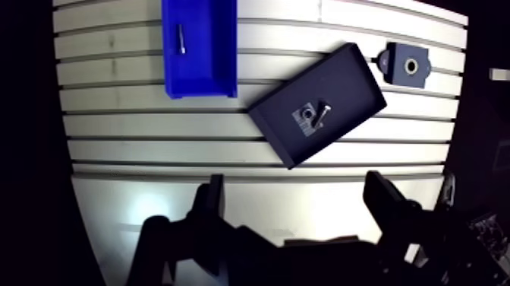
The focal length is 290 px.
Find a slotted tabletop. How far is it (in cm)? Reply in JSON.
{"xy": [152, 144], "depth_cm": 50.3}
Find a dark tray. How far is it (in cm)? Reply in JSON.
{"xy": [345, 83], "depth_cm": 46.7}
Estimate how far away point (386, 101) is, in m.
0.484
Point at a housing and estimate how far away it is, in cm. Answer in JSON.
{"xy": [396, 67], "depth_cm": 43.5}
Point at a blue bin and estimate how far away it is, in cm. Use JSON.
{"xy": [216, 46], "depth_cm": 44.0}
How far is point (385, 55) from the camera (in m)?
0.444
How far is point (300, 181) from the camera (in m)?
0.532
